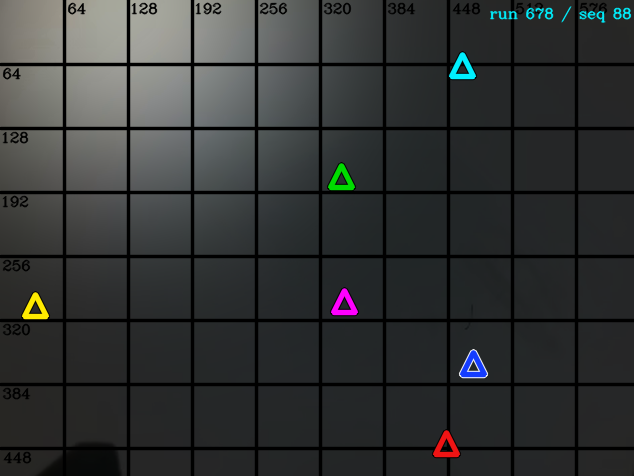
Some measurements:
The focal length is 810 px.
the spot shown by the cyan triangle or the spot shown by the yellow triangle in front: the spot shown by the yellow triangle
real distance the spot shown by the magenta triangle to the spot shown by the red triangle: 9 centimetres
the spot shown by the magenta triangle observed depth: 40 centimetres
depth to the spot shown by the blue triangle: 38 centimetres
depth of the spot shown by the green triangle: 45 centimetres
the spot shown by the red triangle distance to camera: 36 centimetres
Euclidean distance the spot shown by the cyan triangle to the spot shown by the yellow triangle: 28 centimetres
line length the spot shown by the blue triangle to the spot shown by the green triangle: 13 centimetres
